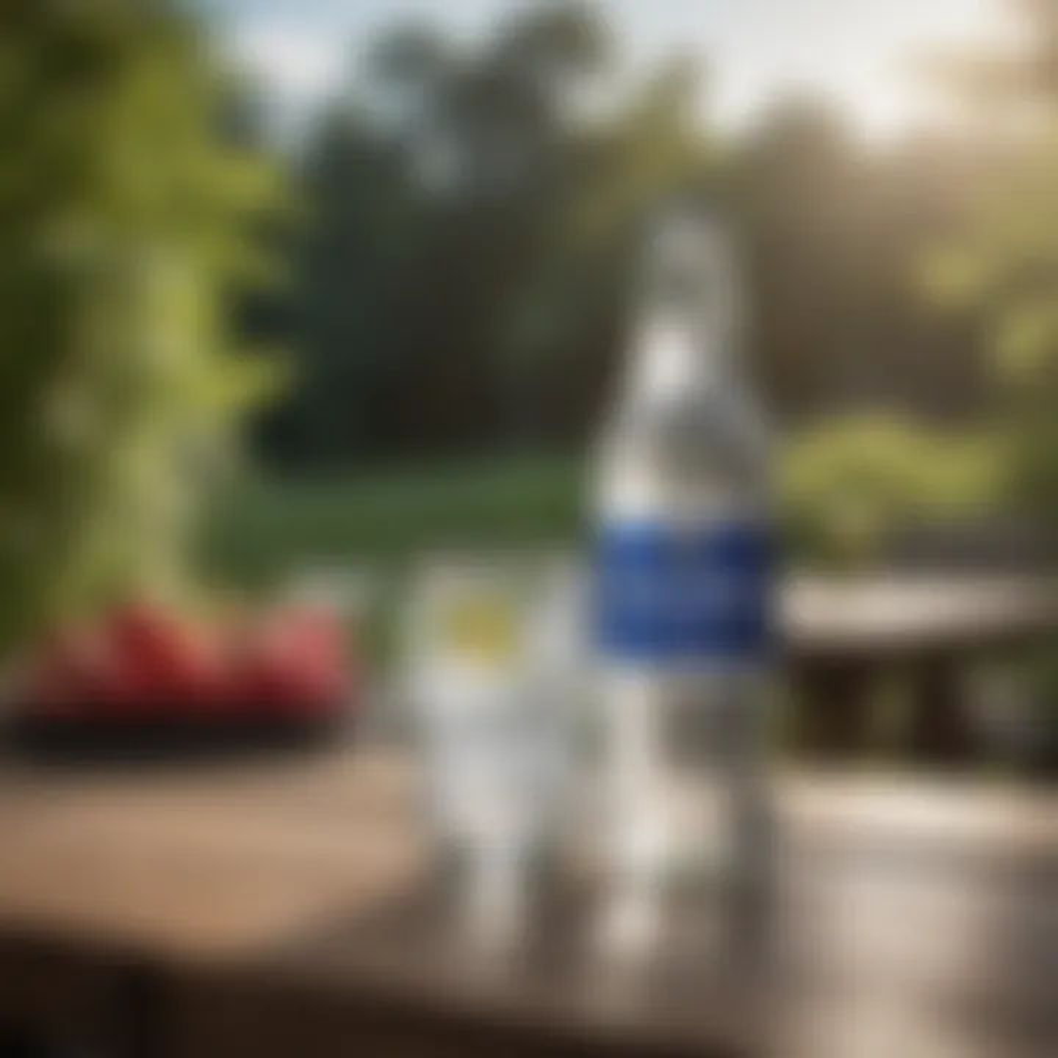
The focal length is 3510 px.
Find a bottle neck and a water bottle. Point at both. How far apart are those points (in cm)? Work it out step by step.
Bottle neck: pixel (685, 310), depth ≈ 156.6 cm
Water bottle: pixel (682, 570), depth ≈ 148.8 cm
Difference across the image ≈ 11.5 cm
Depth difference = 156.6 - 148.8 = 7.8 cm
Distance = sqrt(difference across the image^2 + depth difference^2) = sqrt(11.5^2 + 7.8^2) = 13.9 cm
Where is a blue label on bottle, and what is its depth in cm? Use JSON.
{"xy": [684, 591], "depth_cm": 148.8}
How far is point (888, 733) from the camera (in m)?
1.763
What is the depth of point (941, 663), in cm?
173.1
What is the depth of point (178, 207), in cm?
209.0
